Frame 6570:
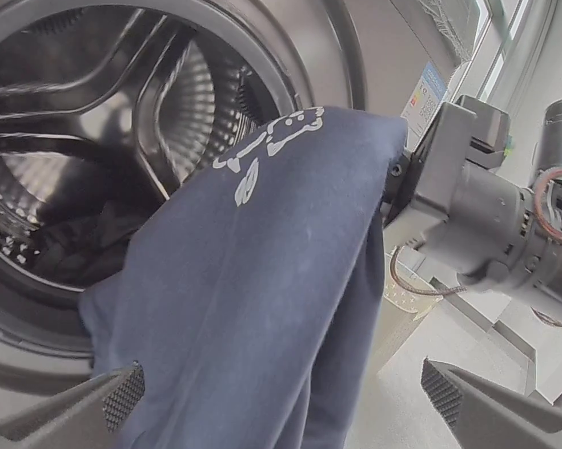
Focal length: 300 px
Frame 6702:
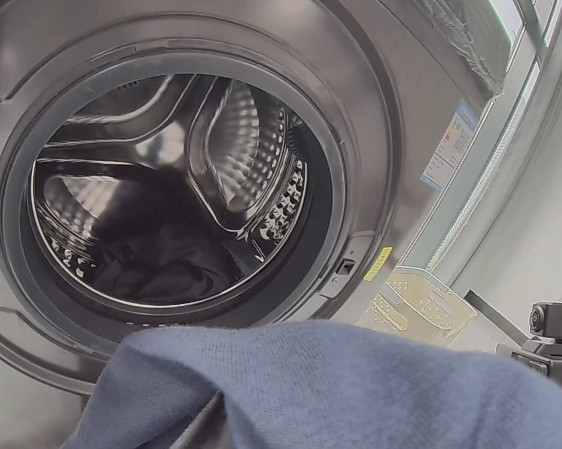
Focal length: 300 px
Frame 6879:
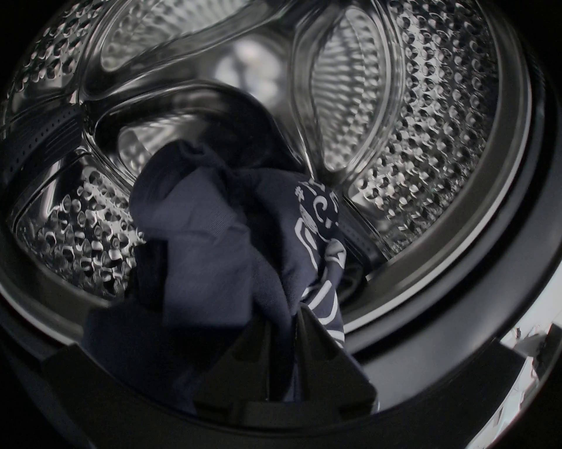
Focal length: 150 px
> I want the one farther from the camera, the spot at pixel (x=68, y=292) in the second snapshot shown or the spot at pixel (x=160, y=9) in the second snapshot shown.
the spot at pixel (x=68, y=292) in the second snapshot shown
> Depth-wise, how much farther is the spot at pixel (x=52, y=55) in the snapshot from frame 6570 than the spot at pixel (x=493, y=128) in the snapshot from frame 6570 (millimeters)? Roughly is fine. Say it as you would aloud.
one hundred sixty-seven millimetres
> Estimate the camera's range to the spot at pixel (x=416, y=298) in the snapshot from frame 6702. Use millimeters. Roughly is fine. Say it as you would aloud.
one thousand one millimetres
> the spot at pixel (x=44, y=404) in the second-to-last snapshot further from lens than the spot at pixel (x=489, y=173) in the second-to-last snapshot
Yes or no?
no
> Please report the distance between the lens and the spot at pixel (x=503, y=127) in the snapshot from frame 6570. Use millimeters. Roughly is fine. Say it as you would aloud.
one hundred forty-one millimetres
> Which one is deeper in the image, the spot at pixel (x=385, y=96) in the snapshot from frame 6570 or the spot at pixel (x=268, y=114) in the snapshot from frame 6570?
the spot at pixel (x=385, y=96) in the snapshot from frame 6570
